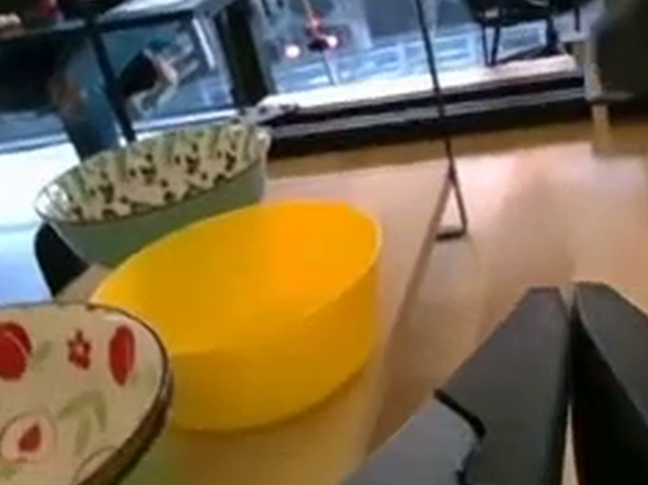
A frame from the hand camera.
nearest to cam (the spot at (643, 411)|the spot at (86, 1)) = The spot at (643, 411).
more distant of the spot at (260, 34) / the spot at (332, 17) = The spot at (332, 17).
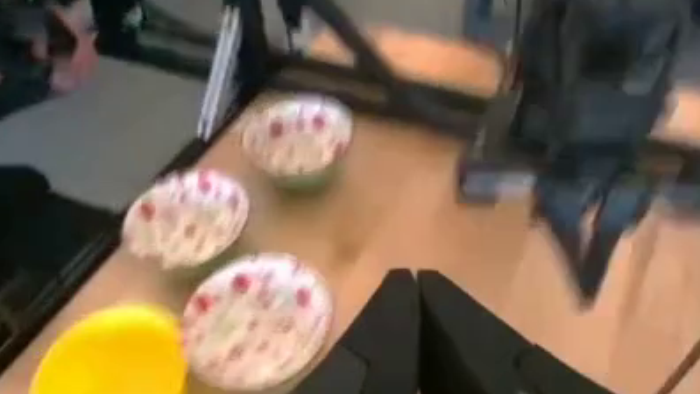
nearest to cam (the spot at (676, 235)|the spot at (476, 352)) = The spot at (476, 352).
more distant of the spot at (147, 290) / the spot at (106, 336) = The spot at (147, 290).
